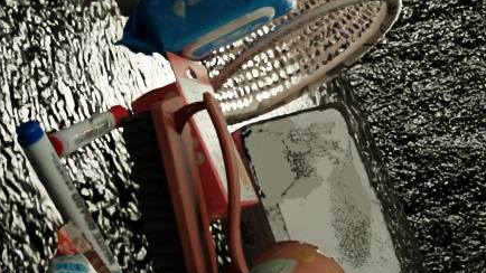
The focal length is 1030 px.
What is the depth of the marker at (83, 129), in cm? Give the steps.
Opposite edges: (52, 146), (129, 114)
Real size parallel to the image plane: about 5.3 cm
Apparent size = sqrt((129 - 52)^2 + (146 - 114)^2) = 83 px
Distance from the camera = focal length * real size / apparent size = 1030 * 5.3 / 83 = 65.8 cm
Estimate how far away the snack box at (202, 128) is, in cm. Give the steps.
Opposite edges: (167, 56), (226, 202)
Real size parallel to the image plane: about 12.5 cm
Apparent size = sqrt((226 - 167)^2 + (202 - 56)^2) = 157 px
Distance from the camera = focal length * real size / apparent size = 1030 * 12.5 / 157 = 82.0 cm
